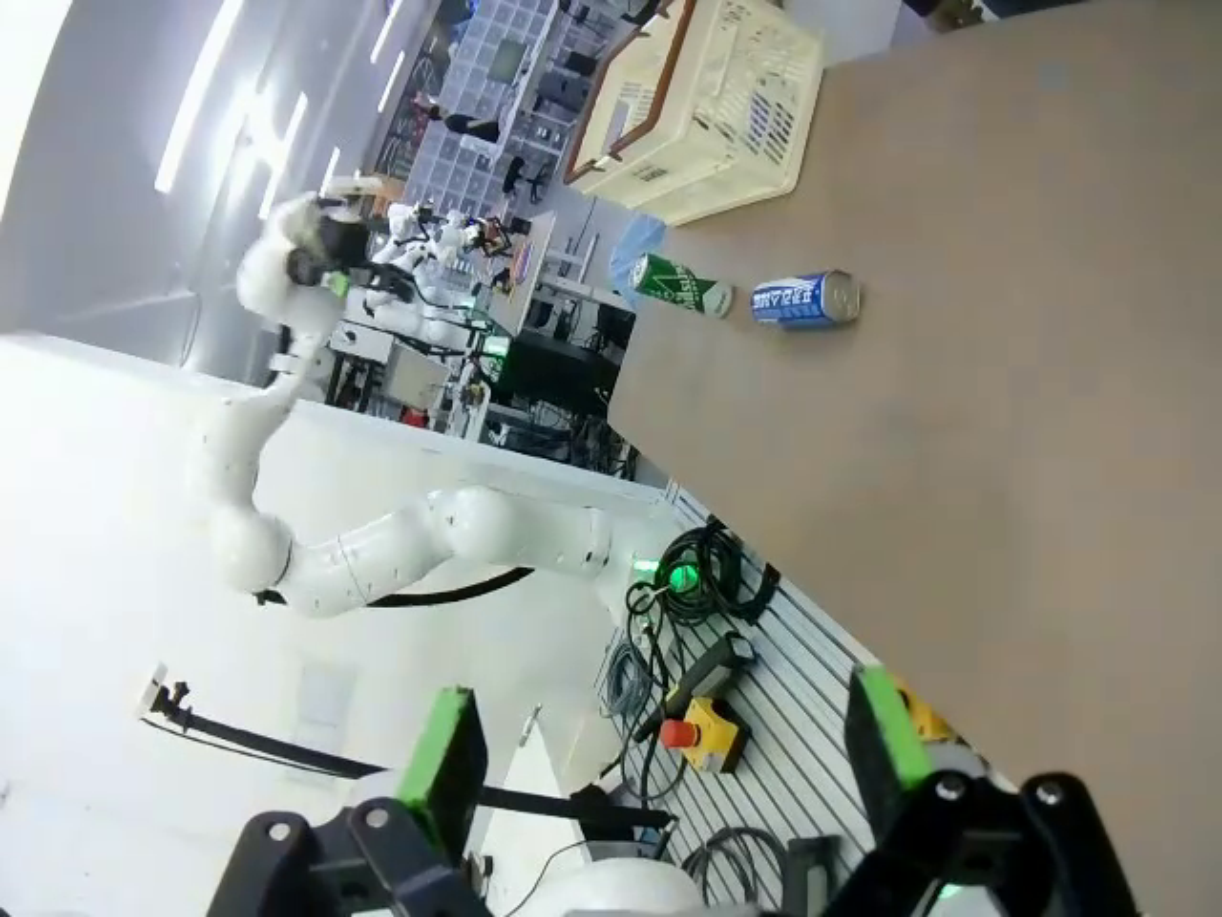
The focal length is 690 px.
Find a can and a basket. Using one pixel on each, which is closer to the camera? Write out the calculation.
Can: at (812, 300), depth ≈ 67.2 cm
Basket: at (694, 128), depth ≈ 75.5 cm
Comparison: 67.2 < 75.5
Closer: can
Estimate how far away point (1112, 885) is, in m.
0.061
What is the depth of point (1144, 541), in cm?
32.3
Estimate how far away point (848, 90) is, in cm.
74.3
